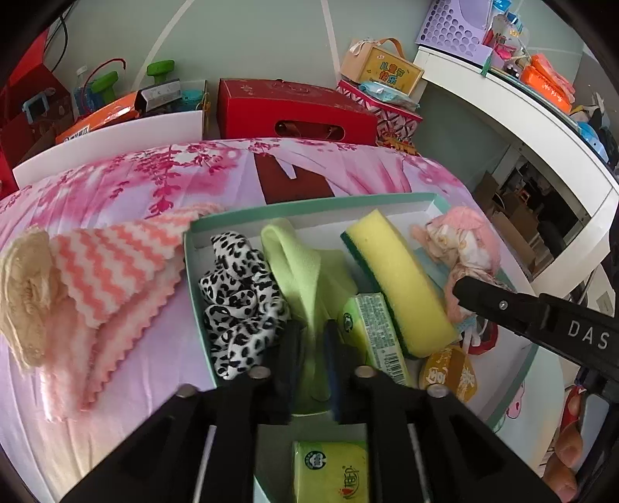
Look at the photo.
Query: Pixel (437, 187) further away than pixel (197, 136)? Reply YES or NO.
Result: YES
Query: Any idea how far pixel (437, 187) is from pixel (197, 136)? [centimeters]
Result: 41
Query: Give me the depth of pixel (243, 216). [centimeters]
Result: 18
Query: Could you estimate how far pixel (259, 85) is from the camera? [centimeters]
Result: 41
